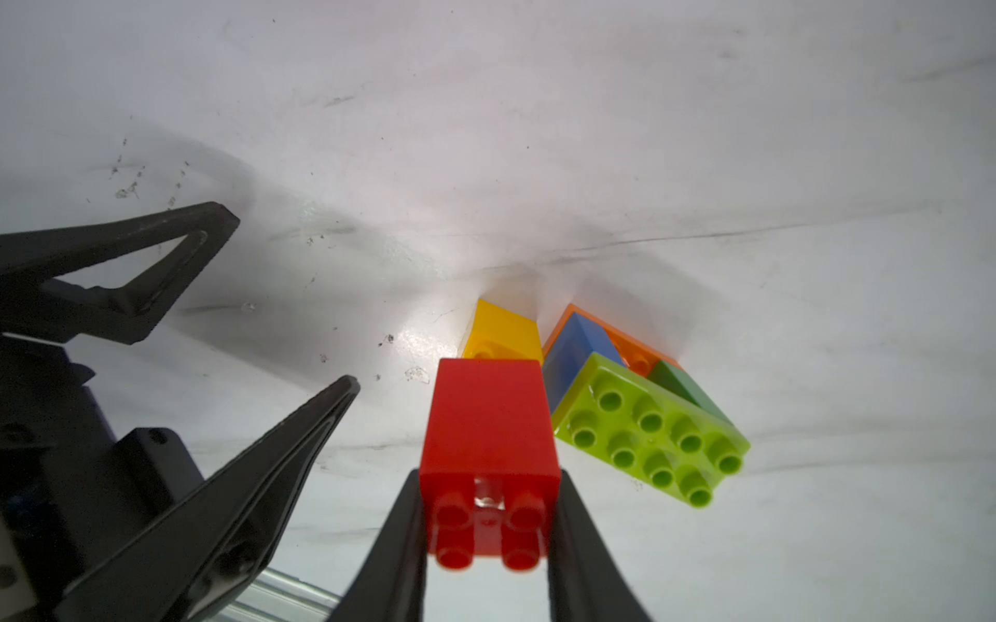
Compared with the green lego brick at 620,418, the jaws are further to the left in the image.
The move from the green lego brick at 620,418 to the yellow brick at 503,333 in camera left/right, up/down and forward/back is 4.0 cm to the left, 2.5 cm up and 2.8 cm forward.
